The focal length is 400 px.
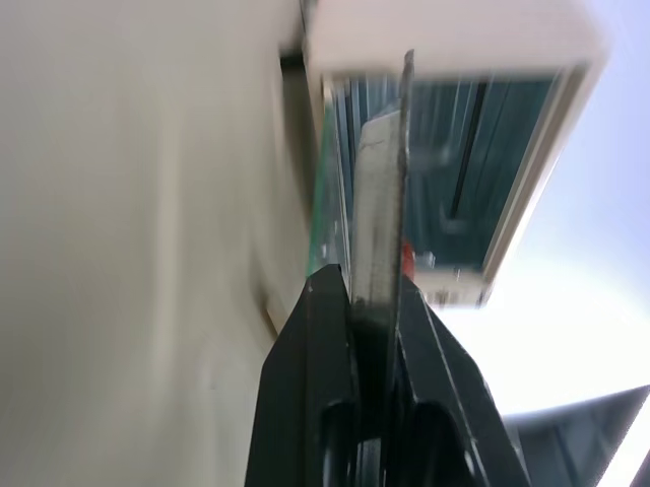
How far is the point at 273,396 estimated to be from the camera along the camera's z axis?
6.0 cm

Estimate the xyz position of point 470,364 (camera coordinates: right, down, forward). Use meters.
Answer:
(0.023, 0.019, 0.064)

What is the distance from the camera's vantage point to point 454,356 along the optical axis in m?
0.064

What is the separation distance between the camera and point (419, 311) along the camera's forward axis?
0.070m

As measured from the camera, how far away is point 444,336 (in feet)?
0.221

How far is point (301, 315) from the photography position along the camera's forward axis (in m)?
0.073

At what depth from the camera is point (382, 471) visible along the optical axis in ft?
0.209

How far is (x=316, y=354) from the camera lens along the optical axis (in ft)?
0.204

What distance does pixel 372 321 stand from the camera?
0.213 feet

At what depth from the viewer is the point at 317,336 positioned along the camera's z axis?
2.57 inches

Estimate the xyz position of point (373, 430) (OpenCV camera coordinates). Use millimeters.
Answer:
(8, 29, 62)
